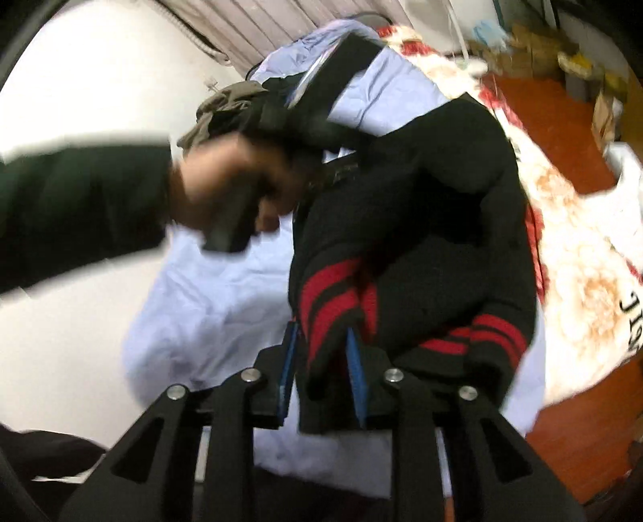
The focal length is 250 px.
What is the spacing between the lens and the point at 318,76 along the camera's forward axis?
0.486 feet

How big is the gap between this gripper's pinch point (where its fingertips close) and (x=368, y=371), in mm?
48

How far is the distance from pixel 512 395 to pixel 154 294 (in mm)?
678

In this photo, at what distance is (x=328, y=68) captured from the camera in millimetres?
145

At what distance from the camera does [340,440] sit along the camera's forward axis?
0.242 meters

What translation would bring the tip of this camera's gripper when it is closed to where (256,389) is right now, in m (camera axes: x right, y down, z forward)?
(-0.022, 0.004, -0.055)

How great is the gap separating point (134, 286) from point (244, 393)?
97.1 centimetres

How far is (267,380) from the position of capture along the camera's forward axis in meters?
0.078

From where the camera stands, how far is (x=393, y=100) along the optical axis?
488 millimetres

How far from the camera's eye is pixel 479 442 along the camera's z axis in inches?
1.74

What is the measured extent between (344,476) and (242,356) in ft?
0.723

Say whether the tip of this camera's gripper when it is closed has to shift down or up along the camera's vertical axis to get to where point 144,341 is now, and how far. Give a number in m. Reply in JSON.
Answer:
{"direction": "down", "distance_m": 0.120}

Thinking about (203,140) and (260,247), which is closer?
(260,247)

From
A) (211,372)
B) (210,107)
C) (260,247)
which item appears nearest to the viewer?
(211,372)

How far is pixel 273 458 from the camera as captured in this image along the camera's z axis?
0.274 m

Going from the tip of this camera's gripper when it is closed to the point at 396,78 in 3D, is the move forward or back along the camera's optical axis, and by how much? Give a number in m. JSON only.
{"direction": "forward", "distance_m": 0.399}

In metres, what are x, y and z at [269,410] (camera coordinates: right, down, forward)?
(-0.016, 0.044, 0.066)

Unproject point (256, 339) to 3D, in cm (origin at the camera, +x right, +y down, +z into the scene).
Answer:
(-9.2, 10.2, 33.9)

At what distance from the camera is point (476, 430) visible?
0.049 m

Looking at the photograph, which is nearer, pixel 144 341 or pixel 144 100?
pixel 144 341

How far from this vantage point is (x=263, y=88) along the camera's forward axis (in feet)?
2.662

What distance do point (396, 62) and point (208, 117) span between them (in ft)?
2.204

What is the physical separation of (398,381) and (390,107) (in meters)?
0.602

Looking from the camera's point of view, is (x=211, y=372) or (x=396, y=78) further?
(x=396, y=78)

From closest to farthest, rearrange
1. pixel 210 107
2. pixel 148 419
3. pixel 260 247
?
pixel 148 419
pixel 260 247
pixel 210 107

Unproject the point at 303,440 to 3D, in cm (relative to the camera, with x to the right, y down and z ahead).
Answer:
(-2.1, 21.9, 26.1)

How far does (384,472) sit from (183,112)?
62.21 inches
